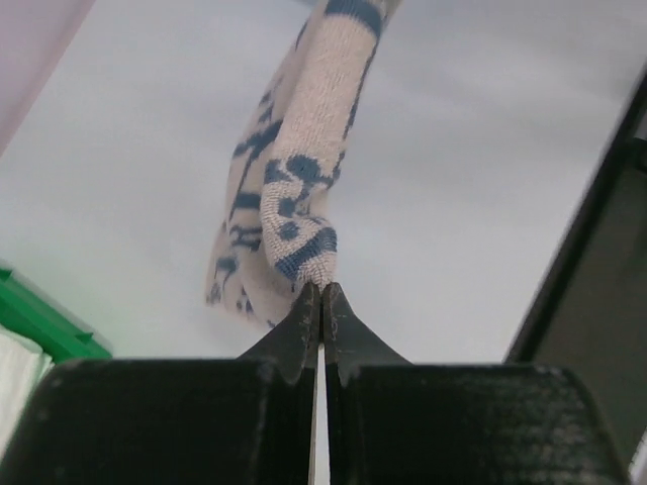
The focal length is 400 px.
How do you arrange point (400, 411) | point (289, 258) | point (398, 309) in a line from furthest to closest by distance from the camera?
point (398, 309)
point (289, 258)
point (400, 411)

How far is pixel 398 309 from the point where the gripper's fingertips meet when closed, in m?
0.321

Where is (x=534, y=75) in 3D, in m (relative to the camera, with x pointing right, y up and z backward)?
(0.253, 0.199, -0.480)

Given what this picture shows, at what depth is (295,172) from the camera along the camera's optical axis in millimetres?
173

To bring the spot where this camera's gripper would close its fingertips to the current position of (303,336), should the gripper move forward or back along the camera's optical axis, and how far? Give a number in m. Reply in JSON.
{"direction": "back", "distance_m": 0.055}

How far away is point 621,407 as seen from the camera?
0.408 m

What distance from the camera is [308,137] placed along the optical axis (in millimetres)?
176

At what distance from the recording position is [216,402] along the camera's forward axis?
1.35 inches

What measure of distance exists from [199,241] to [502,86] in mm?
415

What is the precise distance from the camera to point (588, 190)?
0.446 meters

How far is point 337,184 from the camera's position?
0.484 m

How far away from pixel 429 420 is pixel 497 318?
0.451 meters

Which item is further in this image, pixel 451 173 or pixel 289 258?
pixel 451 173

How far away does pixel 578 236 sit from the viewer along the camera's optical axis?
17.36 inches

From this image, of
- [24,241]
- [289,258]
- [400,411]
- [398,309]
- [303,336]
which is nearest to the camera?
[400,411]

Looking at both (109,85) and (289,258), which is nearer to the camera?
(289,258)

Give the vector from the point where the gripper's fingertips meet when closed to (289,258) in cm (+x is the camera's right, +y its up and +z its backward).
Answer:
(-1.2, 1.1, -0.8)

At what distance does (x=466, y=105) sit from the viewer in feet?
1.584

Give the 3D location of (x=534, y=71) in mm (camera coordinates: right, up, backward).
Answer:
(254, 204, -481)

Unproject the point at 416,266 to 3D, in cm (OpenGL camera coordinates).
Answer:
(10.5, -2.9, -45.7)

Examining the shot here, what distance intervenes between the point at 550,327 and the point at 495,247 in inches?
4.09

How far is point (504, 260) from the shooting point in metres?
0.447

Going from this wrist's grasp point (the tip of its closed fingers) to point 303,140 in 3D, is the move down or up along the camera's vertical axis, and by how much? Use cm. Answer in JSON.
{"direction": "up", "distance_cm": 6.1}

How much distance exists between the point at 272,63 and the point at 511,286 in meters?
0.404

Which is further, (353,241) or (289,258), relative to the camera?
(353,241)

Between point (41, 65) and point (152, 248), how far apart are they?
335 mm

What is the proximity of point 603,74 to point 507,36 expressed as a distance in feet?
0.388
